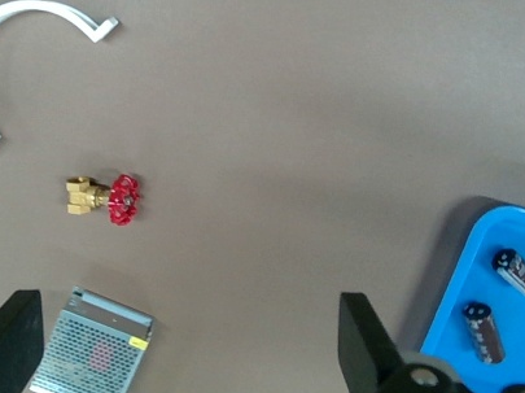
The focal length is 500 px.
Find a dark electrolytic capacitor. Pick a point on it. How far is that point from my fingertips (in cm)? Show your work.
Where the fingertips would meet: pixel (190, 320), depth: about 16.4 cm
Dark electrolytic capacitor: pixel (478, 315), depth: about 53.9 cm
Ahead = object depth - fingertip depth = 53.9 - 16.4 = 37.5 cm
Right of the fingertips: about 28.8 cm
Down from the fingertips: about 13.8 cm
Distance = sqrt(ahead^2 + right^2 + down^2) = sqrt(37.5^2 + 28.8^2 + 13.8^2) = 49.3 cm
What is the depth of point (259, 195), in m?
0.54
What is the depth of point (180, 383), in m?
0.59
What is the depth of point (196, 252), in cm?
55.3
